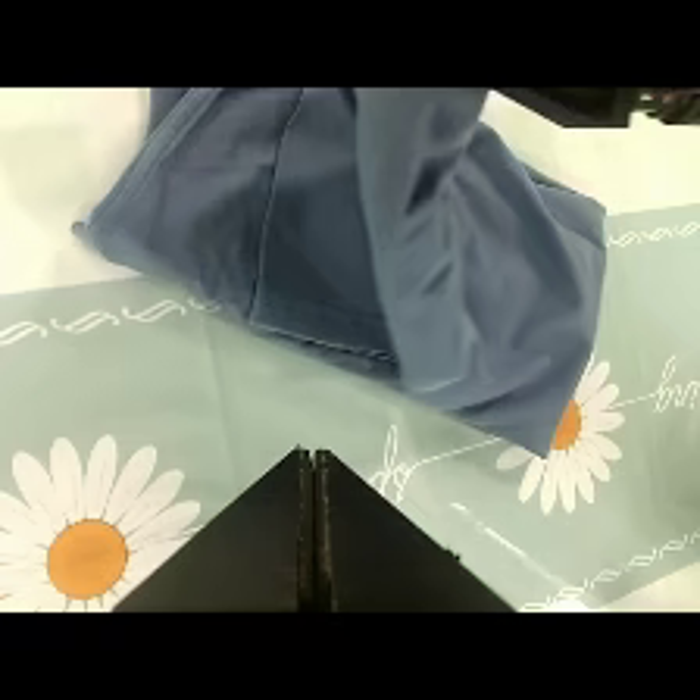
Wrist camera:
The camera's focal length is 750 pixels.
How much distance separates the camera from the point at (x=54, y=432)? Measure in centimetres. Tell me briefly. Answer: The point at (x=54, y=432) is at a depth of 35 cm.
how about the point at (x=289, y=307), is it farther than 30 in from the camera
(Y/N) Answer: N
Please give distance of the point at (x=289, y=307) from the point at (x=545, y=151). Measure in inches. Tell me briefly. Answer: A string stretched from the point at (x=289, y=307) to the point at (x=545, y=151) would measure 9 in.
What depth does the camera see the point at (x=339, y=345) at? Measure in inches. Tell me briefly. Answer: In this image, the depth of the point at (x=339, y=345) is roughly 17 in.
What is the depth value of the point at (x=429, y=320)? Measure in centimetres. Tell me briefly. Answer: The range from the camera to the point at (x=429, y=320) is 45 cm.
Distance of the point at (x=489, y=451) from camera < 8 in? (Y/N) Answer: N
